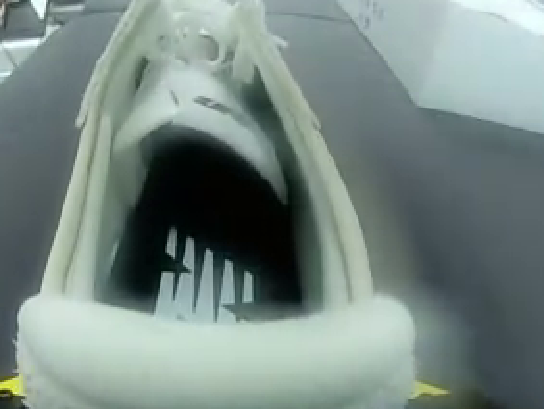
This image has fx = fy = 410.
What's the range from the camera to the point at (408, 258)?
about 201 millimetres

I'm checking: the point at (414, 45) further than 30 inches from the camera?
no

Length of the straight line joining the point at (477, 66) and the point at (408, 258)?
about 207 millimetres

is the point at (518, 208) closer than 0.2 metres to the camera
no

